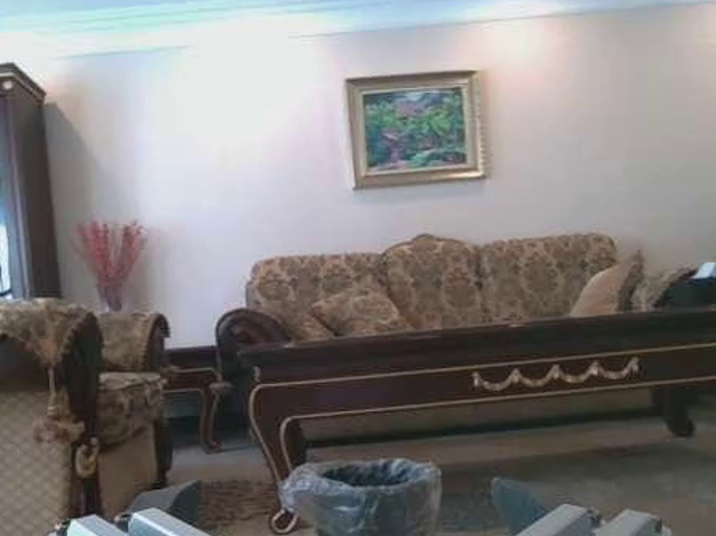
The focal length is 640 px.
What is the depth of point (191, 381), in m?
3.03
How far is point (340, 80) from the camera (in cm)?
387.0
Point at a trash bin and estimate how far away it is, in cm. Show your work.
Location: (362, 498)
Edge pixels: (281, 502), (439, 502)
Span in the image = 439 - 281 = 158 px
Real span ≈ 29.5 cm
Depth = focal length * real span / span in the image = 640 * 29.5 / 158 = 119.5 cm
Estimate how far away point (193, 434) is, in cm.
360.5
